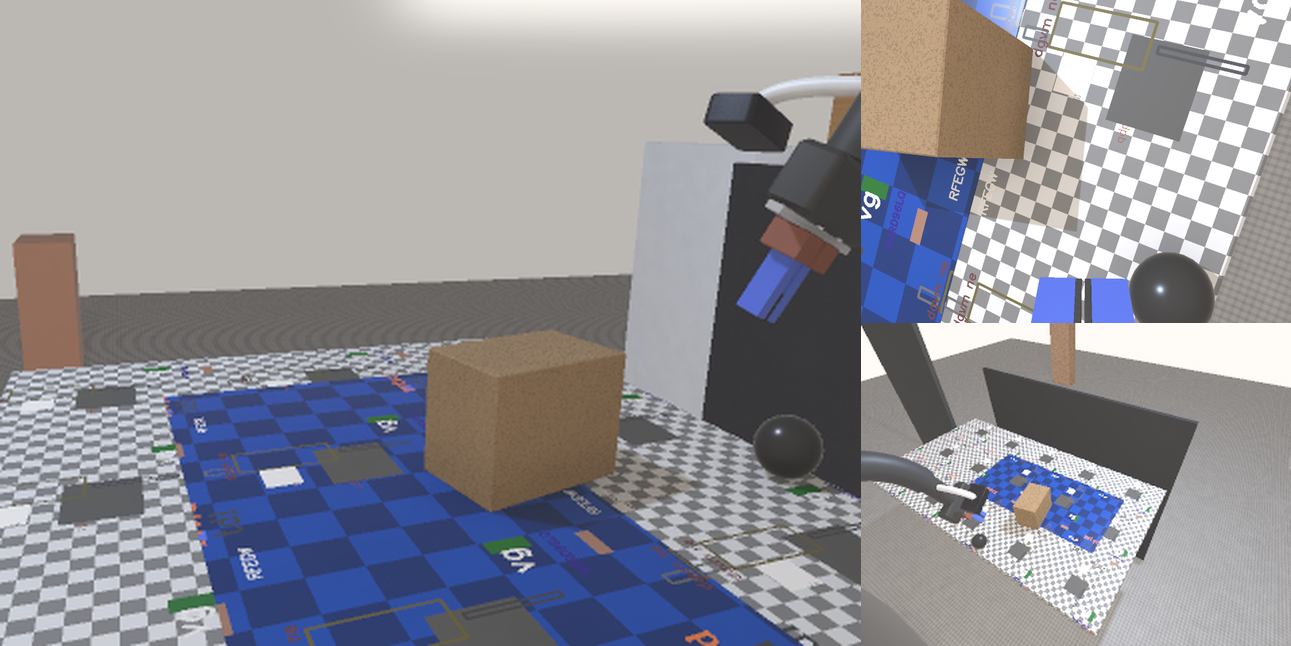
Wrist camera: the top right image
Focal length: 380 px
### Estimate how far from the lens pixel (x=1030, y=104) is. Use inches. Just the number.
10.5

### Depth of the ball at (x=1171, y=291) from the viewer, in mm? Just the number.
191

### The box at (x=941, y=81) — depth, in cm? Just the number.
17.8

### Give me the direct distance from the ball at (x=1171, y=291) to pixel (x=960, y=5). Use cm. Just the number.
17.7

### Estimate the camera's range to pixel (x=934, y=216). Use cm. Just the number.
29.0

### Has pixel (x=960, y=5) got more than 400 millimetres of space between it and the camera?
no

